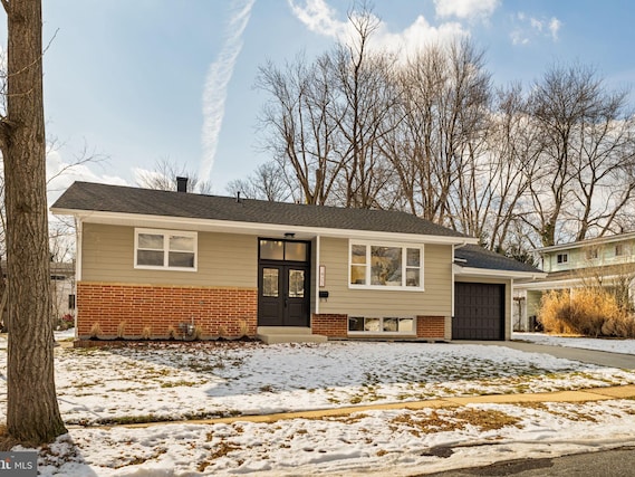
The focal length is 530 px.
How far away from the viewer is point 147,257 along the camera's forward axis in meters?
14.2

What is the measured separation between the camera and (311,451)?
17.6ft

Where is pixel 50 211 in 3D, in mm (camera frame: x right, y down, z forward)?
(-6394, -642, 12689)

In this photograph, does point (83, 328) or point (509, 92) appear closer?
point (83, 328)

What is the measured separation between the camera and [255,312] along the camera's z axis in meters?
15.1

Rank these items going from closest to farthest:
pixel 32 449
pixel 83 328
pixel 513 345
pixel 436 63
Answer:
pixel 32 449 < pixel 83 328 < pixel 513 345 < pixel 436 63

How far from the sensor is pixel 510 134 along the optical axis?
103 feet

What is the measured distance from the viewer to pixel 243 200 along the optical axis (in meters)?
17.5

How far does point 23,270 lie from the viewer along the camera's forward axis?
5.18 m

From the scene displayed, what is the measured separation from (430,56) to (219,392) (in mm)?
26049

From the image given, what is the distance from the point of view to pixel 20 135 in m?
5.29

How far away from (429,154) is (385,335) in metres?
15.3

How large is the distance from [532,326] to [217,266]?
19.1 metres

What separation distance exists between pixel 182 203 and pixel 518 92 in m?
23.8

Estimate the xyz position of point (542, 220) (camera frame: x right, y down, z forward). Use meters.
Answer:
(14.35, -1.14, 33.73)

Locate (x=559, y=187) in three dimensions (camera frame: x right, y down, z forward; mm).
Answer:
(14948, -3168, 32703)

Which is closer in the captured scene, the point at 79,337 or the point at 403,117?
the point at 79,337

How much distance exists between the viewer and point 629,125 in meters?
32.5

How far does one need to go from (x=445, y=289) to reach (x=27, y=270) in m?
13.7

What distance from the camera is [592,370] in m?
11.3

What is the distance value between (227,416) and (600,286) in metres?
18.4

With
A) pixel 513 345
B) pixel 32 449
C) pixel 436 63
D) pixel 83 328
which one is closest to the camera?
pixel 32 449

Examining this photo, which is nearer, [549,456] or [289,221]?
[549,456]
